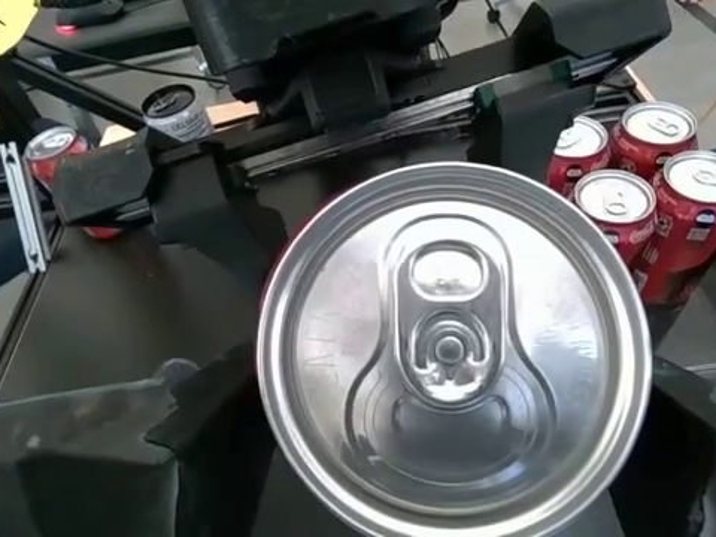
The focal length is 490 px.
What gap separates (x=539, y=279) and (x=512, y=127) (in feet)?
0.28

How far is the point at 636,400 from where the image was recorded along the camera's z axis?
0.235 feet

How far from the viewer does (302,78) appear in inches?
5.47

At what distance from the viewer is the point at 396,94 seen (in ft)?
0.51

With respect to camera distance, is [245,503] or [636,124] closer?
[245,503]

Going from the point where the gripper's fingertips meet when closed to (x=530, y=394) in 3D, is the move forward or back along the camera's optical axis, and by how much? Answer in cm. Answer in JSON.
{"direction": "back", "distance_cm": 3.3}

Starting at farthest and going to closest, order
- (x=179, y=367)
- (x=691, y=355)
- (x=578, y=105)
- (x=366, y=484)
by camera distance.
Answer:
(x=179, y=367)
(x=691, y=355)
(x=578, y=105)
(x=366, y=484)

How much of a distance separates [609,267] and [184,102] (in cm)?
48.8

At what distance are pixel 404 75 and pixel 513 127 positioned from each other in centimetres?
3.8

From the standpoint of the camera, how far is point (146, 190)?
14.6 centimetres

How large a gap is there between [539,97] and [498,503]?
0.12 metres

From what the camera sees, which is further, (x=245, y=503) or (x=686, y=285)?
(x=686, y=285)

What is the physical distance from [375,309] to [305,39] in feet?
0.24

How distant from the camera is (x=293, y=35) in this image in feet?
0.37

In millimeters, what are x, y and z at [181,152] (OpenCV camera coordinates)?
(-55, -36, 152)

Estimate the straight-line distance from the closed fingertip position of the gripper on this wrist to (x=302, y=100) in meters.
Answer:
0.09

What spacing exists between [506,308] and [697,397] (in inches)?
1.24

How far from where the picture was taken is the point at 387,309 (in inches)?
3.11

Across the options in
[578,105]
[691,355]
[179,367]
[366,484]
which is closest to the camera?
[366,484]

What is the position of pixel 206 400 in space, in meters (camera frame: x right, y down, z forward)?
(-0.022, 0.019, 0.072)

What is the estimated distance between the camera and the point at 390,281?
80mm

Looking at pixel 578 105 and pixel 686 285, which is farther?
pixel 686 285

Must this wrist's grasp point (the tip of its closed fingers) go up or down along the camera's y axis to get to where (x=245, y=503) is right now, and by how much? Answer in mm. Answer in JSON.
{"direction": "down", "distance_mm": 23}

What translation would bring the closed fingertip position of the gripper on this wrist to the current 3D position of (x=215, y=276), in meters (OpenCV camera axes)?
(-0.174, -0.010, 0.441)

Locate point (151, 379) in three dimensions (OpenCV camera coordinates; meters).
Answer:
(-0.200, 0.108, 0.473)

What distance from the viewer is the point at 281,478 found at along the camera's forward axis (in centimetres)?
39.2

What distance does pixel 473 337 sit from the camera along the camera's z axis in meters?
0.08
